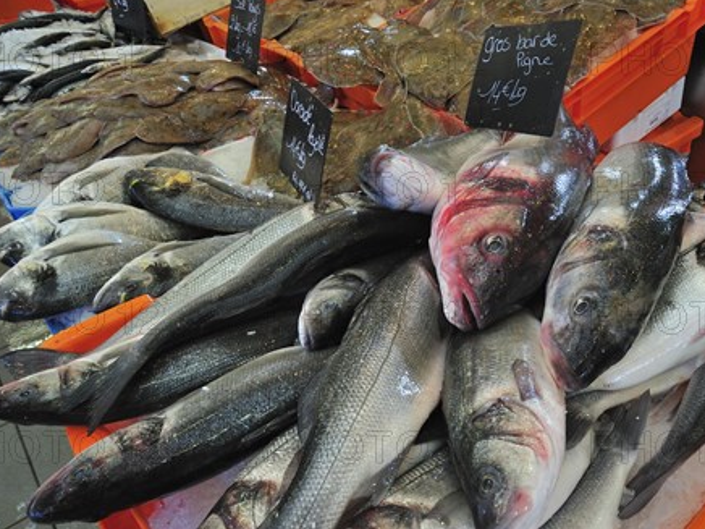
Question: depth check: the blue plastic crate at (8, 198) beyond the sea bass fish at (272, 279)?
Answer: Yep

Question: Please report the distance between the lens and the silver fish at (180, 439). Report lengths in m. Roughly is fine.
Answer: 0.78

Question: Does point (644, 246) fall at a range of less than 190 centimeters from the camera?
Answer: Yep

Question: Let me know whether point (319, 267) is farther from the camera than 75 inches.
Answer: Nope

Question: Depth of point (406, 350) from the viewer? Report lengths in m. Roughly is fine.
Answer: 0.77

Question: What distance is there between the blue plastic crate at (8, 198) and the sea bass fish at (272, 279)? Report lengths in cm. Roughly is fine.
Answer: 72

